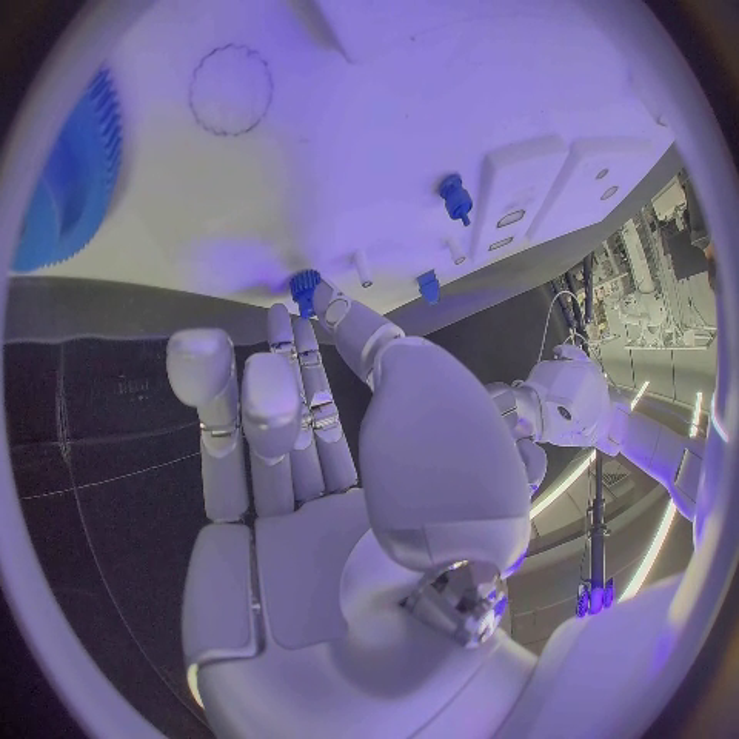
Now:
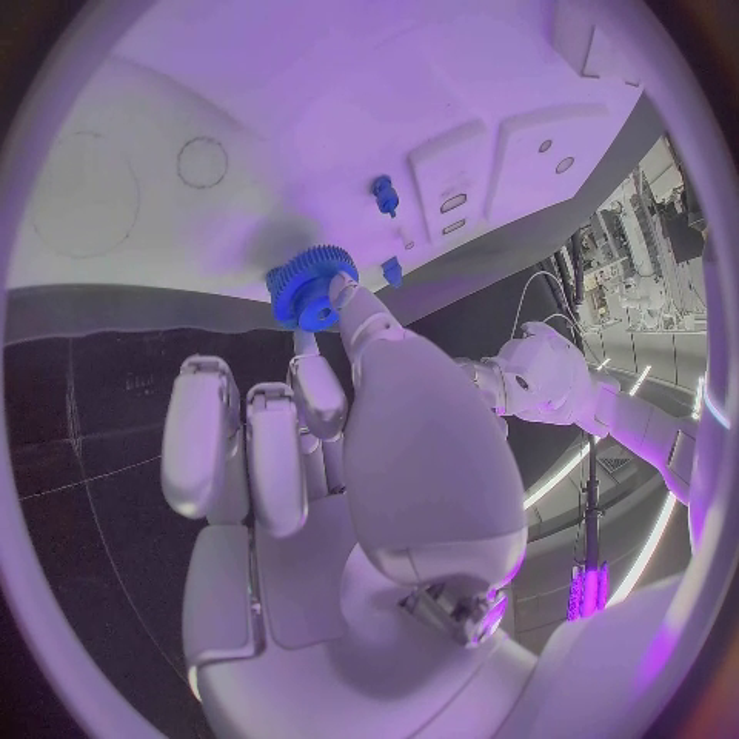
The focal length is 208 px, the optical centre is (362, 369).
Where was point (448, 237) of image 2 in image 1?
[491, 254]
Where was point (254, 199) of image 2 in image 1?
[297, 169]
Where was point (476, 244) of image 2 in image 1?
[508, 261]
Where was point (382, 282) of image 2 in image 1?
[412, 296]
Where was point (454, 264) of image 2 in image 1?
[481, 280]
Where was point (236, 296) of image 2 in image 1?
[249, 303]
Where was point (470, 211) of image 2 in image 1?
[520, 229]
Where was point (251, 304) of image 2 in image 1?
[262, 312]
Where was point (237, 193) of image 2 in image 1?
[275, 154]
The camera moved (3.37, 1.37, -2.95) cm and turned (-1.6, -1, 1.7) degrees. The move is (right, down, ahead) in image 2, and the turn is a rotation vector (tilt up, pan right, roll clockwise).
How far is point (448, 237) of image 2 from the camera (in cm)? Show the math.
Same point in image 1: (491, 254)
Lens distortion: too large to triangulate
Depth ≈ 19.4 cm
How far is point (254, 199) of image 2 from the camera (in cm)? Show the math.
Same point in image 1: (297, 169)
Lens distortion: too large to triangulate
Depth ≈ 8.9 cm
